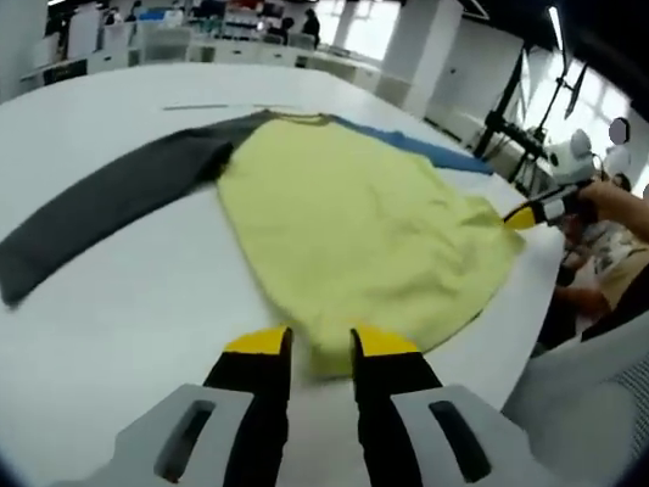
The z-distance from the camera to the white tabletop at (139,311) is 13 centimetres.
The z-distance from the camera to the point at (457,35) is 306 centimetres.
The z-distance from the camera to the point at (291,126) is 39 centimetres.
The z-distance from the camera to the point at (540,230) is 40 centimetres.
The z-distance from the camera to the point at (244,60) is 184 centimetres.
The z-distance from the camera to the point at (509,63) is 261 centimetres.
